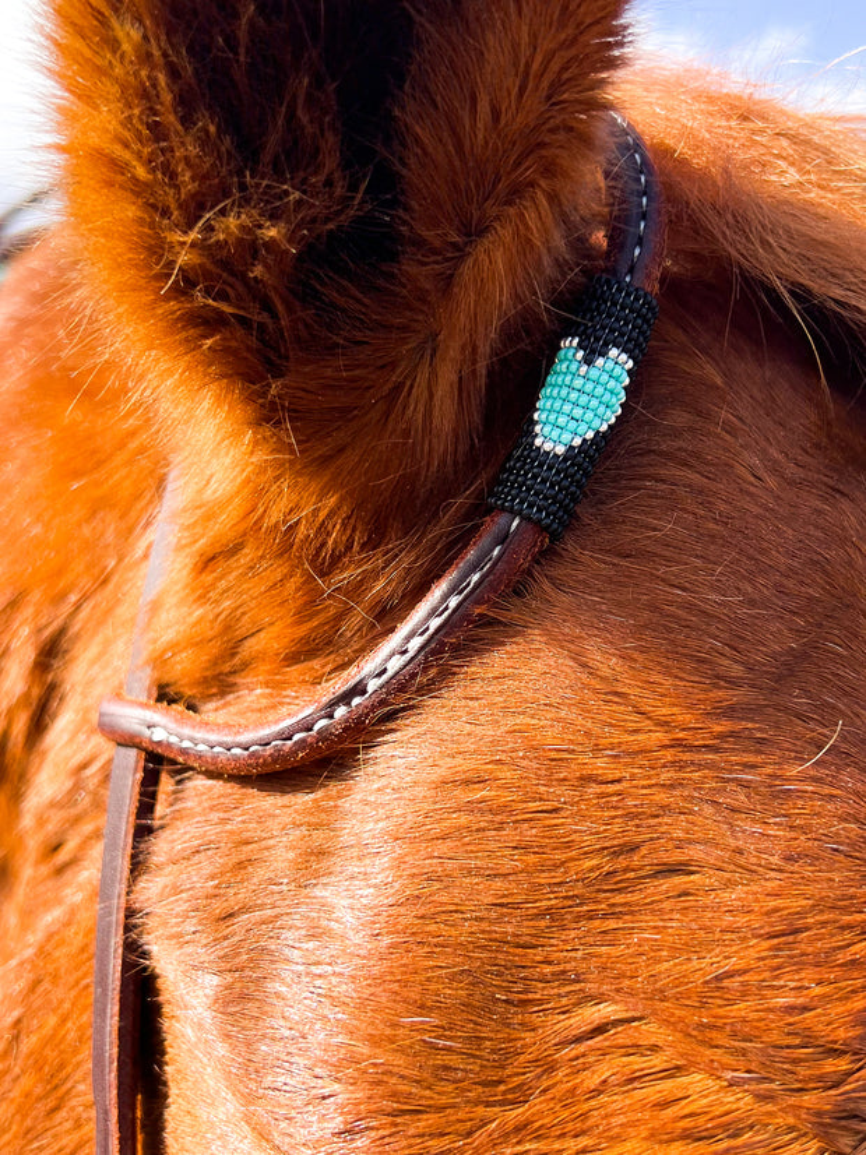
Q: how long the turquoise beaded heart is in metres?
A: Around 0.019 metres.
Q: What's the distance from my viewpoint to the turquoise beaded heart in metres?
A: Around 0.209 metres.
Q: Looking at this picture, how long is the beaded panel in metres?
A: Around 0.040 metres.
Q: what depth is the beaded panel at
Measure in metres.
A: Around 0.209 metres.
